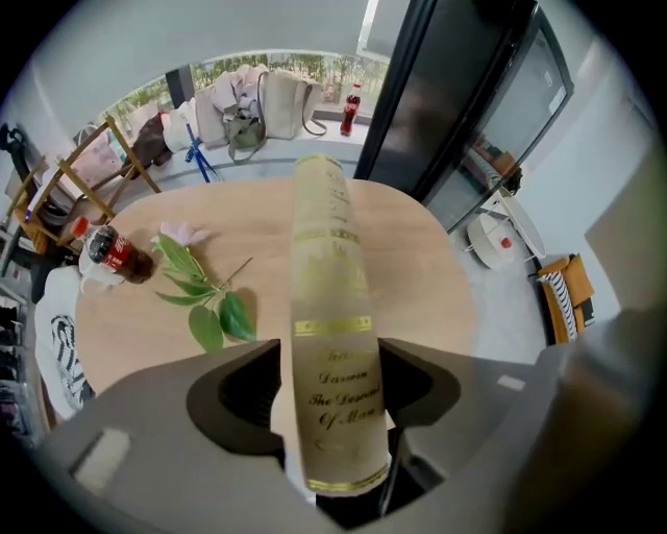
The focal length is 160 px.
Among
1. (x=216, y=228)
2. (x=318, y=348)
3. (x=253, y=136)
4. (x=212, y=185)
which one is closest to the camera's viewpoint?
(x=318, y=348)

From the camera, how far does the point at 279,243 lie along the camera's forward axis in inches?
10.69

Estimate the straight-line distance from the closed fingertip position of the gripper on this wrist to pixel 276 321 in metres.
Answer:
0.144

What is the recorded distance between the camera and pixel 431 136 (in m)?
0.315

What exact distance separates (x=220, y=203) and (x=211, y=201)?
0.090 feet

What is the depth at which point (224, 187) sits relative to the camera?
1.017 feet

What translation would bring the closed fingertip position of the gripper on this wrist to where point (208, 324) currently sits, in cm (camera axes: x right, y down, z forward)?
(-17.6, 3.2, 7.1)

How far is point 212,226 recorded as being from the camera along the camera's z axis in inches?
10.30

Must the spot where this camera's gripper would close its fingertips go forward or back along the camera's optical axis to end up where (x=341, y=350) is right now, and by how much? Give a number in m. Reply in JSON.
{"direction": "back", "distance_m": 0.044}

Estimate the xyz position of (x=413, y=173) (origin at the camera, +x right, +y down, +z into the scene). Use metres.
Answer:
(0.274, -0.294, 0.436)

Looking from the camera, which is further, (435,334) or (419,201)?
(419,201)

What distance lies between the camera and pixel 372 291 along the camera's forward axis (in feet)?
0.839

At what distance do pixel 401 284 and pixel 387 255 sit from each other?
6.1 cm

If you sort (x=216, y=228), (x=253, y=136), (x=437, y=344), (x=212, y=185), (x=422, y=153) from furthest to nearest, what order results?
(x=253, y=136), (x=422, y=153), (x=212, y=185), (x=216, y=228), (x=437, y=344)

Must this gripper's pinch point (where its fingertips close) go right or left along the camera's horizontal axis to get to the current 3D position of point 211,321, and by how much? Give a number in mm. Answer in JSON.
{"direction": "left", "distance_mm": 176}

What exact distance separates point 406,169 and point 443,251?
11.65 inches

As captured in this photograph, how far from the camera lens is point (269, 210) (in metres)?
0.297

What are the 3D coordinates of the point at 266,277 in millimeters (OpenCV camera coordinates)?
(-101, 23, 244)

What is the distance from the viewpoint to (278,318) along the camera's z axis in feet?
0.732

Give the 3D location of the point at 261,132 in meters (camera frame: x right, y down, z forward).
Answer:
(-0.269, -0.519, 0.487)

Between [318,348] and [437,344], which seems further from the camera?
[437,344]

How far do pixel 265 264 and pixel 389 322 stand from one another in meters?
0.226

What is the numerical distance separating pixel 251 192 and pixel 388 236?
0.309m

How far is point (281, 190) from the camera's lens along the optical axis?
0.324 metres

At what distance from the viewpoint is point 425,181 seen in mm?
400

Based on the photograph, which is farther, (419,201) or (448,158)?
(419,201)

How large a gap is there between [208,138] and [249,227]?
1.897ft
